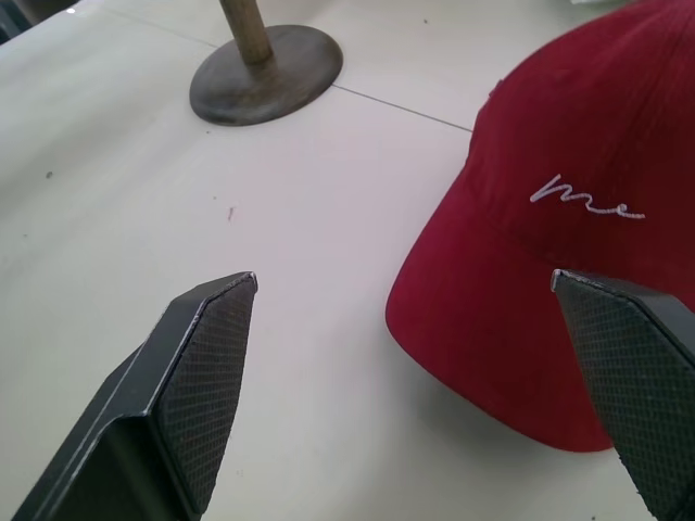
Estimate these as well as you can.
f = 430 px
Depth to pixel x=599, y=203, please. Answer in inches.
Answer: Approx. 4.9 in
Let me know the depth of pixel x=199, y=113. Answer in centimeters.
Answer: Approx. 38.3 cm
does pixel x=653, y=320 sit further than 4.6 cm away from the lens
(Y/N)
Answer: Y
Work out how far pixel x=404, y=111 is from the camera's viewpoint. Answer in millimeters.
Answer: Approx. 343 mm
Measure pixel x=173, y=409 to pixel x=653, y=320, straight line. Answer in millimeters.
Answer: Approx. 78 mm
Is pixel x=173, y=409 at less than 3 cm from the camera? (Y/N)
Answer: N
